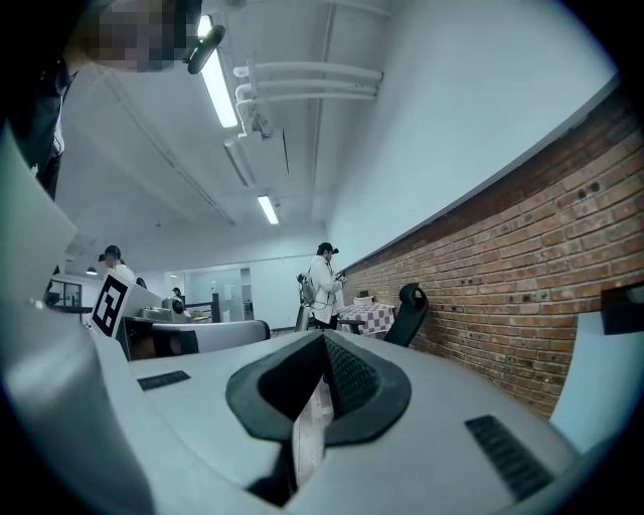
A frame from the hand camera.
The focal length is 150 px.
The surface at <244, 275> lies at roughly 14 ft from the camera.
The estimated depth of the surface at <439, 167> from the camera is 2 ft.
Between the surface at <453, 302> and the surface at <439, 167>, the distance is 3 ft.
